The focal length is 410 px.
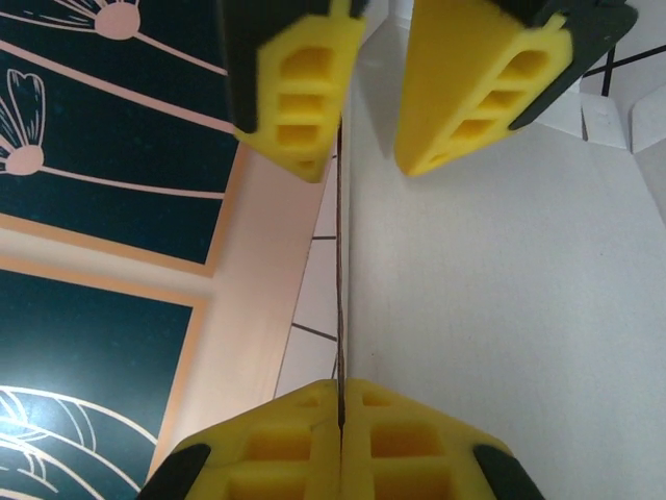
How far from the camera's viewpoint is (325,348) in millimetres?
398

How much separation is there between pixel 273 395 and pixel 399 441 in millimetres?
408

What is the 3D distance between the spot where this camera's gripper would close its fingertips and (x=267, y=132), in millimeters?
66

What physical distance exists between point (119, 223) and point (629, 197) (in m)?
0.381

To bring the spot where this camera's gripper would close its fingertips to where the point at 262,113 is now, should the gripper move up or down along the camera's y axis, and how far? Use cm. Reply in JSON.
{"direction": "up", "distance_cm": 6.5}

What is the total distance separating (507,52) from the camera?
0.293 feet

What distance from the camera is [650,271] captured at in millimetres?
195

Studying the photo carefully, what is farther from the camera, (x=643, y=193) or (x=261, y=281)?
(x=261, y=281)

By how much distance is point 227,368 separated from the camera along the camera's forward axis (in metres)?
0.426

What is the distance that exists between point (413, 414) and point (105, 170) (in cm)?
37.6

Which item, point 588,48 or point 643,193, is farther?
point 643,193

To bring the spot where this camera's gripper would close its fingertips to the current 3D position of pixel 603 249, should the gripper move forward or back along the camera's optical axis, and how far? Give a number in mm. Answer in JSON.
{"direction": "forward", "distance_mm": 102}

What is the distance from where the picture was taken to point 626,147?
0.716 ft

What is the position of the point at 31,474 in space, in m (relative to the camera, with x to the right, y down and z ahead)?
(-0.249, 0.185, 0.339)

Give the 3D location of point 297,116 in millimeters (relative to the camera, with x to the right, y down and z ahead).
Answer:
(-8, -32, 97)

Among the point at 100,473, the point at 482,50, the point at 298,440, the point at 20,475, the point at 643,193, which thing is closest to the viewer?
the point at 298,440

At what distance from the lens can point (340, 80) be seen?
88mm

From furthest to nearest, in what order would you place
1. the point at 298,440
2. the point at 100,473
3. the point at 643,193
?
1. the point at 100,473
2. the point at 643,193
3. the point at 298,440

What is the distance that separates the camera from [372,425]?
0.071 meters

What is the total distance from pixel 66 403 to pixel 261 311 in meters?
0.192

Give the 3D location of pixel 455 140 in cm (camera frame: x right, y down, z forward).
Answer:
(3.6, -3.2, 11.9)

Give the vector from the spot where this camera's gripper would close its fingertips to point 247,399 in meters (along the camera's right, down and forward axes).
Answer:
(-0.091, 0.123, 0.344)

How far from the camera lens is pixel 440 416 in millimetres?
73

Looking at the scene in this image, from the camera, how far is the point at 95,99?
1.179ft

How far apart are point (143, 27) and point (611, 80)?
1.253ft

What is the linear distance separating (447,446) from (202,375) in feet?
1.278

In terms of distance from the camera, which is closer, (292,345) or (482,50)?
(482,50)
